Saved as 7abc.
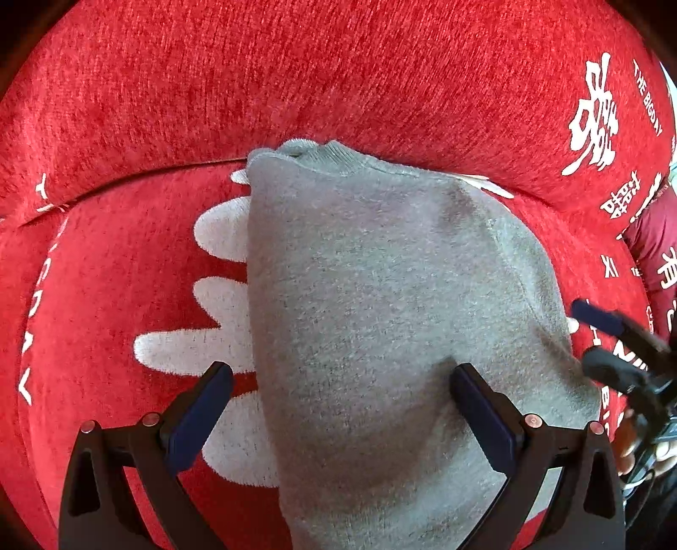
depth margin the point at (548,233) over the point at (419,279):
12 centimetres.
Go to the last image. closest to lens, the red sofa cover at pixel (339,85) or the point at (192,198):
The red sofa cover at pixel (339,85).
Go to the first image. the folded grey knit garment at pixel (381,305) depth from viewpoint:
14 centimetres.
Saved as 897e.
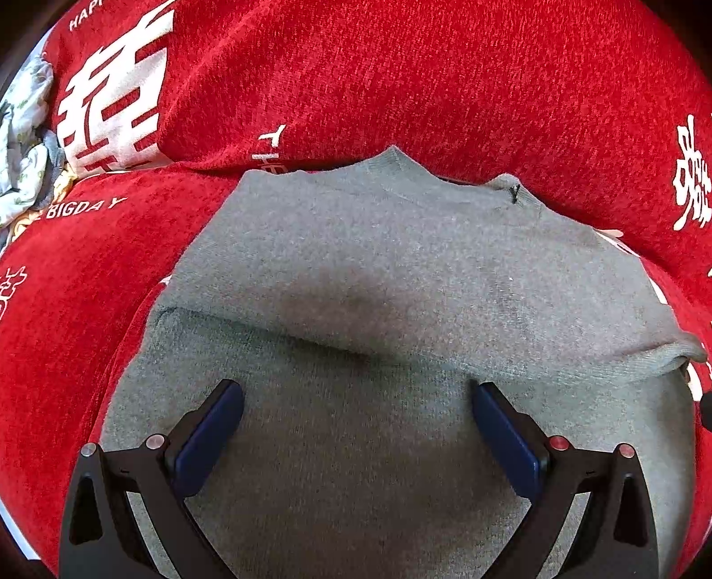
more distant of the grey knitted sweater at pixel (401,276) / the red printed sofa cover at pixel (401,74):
The red printed sofa cover.
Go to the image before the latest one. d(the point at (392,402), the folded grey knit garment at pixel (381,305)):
5 centimetres.
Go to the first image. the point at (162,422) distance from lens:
7 centimetres.
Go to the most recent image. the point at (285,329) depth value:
11 centimetres.
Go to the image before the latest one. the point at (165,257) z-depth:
14 centimetres.
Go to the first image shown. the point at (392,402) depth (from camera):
11 centimetres.
